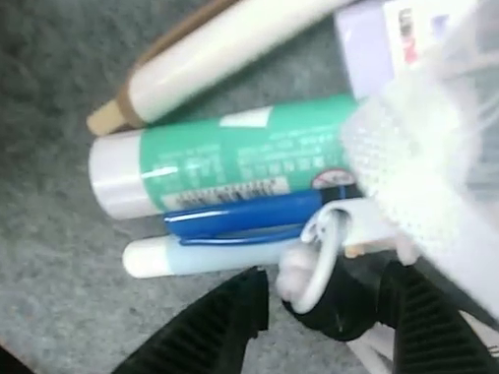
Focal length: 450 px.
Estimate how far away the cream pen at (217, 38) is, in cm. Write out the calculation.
Real span ≈ 1.4 cm
Endpoints: (199, 9), (237, 71)
Span in the image = √((237 - 199)² + (71 - 9)²) = 73 px
Depth = focal length · real span / span in the image = 450 · 1.4 / 73 = 8.6 cm
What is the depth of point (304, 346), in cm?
14.8
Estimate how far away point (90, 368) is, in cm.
15.5
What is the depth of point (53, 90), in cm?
10.2
